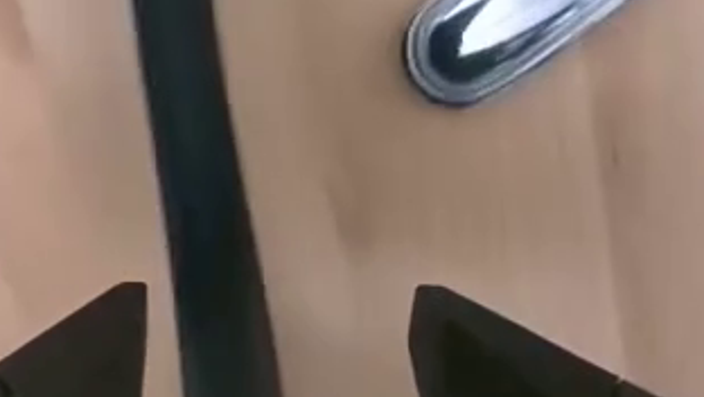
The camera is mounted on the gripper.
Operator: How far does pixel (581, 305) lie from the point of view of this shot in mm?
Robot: 142 millimetres
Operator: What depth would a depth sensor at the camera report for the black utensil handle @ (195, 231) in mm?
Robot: 123 millimetres
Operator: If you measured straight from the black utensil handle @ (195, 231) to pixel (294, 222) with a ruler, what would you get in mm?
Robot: 21 millimetres
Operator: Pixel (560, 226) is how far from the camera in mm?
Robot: 138 millimetres
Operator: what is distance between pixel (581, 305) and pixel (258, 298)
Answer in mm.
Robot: 59 millimetres
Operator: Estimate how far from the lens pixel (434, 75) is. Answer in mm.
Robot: 126 millimetres
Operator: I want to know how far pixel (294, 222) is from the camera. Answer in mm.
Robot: 137 millimetres
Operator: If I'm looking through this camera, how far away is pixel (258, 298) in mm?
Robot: 130 millimetres
